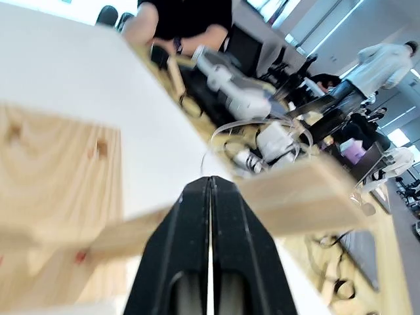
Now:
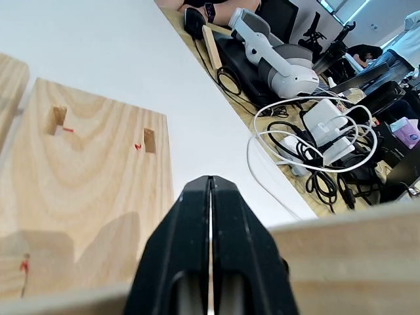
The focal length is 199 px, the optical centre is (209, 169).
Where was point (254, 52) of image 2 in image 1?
[214, 82]
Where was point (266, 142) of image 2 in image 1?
[221, 157]
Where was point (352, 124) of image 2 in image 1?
[293, 145]
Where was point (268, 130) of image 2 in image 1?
[224, 147]
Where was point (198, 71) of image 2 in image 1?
[161, 94]
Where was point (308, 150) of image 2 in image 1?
[255, 166]
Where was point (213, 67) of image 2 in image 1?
[176, 93]
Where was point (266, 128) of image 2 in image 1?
[222, 145]
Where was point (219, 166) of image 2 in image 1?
[172, 176]
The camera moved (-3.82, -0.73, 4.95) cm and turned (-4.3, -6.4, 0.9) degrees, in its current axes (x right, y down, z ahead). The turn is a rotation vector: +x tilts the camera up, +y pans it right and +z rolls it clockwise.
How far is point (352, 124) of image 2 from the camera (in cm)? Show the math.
In image 1: (293, 145)
Lens distortion: small
Without the rotation = (293, 145) rotated by (4.3, 6.4, -0.9) degrees = (321, 126)
Parallax in x = 321 - 352 = -31 px
Pixels from centre = 321 - 209 = 112 px
Depth = (focal length * move right - pixels from centre * move ahead) / parallax = (199 * (-3.82) - 112 * 4.95) / (-31) = (-760.18 - 554.4) / (-31) = -1314.58 / (-31) = 42.4 cm
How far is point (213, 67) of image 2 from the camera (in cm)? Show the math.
In image 1: (176, 93)
Lens distortion: small
Without the rotation = (176, 93) rotated by (4.3, 6.4, -0.9) degrees = (197, 77)
Parallax in x = 197 - 213 = -16 px
Pixels from centre = 197 - 209 = -12 px
Depth = (focal length * move right - pixels from centre * move ahead) / parallax = (199 * (-3.82) - (-12) * 4.95) / (-16) = (-760.18 - (-59.4)) / (-16) = -700.78 / (-16) = 43.8 cm
